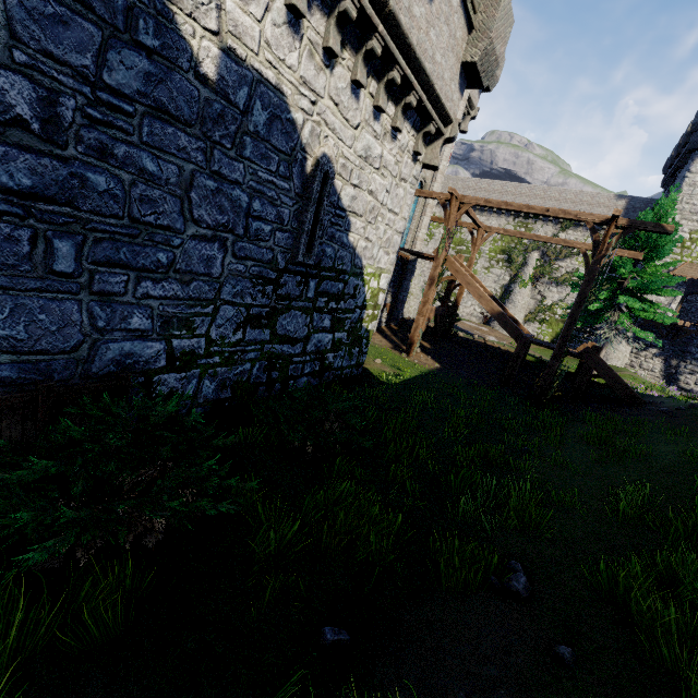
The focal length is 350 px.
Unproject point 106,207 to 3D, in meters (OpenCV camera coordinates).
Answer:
(-3.14, -1.83, 4.52)

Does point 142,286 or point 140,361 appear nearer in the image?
point 142,286

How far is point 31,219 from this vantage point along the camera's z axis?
3971mm

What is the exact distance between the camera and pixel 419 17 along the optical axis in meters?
7.57

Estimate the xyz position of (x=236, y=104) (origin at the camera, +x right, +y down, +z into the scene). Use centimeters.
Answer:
(-176, -382, 545)

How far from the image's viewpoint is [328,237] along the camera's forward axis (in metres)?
8.44

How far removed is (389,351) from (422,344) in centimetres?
367

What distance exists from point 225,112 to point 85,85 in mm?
1880

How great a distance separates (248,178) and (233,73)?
4.70 ft

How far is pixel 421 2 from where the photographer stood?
7457mm

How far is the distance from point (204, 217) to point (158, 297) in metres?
1.48

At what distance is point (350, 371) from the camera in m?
11.9

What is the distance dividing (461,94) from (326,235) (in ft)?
22.2

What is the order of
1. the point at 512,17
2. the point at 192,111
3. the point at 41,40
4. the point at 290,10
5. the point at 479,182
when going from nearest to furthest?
the point at 41,40
the point at 192,111
the point at 290,10
the point at 512,17
the point at 479,182

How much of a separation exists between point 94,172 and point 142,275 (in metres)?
1.40

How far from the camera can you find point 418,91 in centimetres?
863

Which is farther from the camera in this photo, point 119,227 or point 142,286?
point 142,286

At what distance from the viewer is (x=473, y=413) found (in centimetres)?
1074

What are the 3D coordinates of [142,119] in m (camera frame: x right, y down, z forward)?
(-2.67, -2.97, 4.51)

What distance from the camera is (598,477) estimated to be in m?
7.77

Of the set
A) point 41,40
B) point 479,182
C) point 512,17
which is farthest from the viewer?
point 479,182

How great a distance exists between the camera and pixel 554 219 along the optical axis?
37.8 metres

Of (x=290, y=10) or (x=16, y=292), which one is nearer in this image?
(x=16, y=292)
